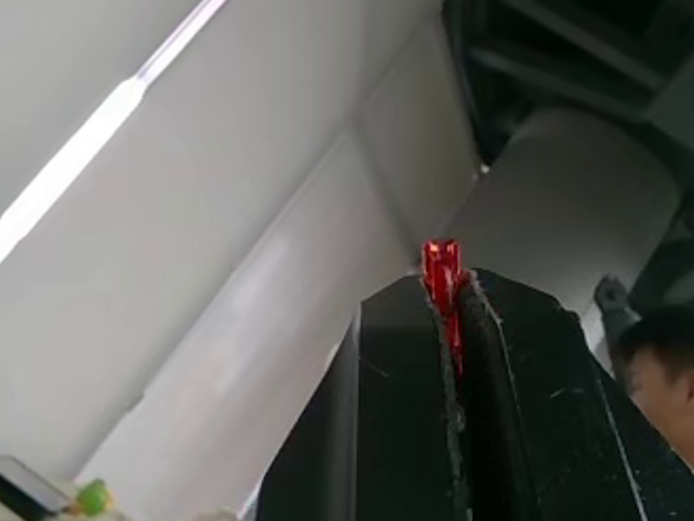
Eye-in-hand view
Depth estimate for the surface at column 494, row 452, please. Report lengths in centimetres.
About 7.2 centimetres

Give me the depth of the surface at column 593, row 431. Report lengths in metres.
About 0.068 metres

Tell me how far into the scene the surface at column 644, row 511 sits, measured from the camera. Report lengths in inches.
About 2.5 inches

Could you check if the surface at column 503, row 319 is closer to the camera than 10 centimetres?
Yes

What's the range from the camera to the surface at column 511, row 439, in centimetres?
About 6.9 centimetres

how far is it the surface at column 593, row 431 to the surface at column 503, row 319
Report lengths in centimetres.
About 1.6 centimetres

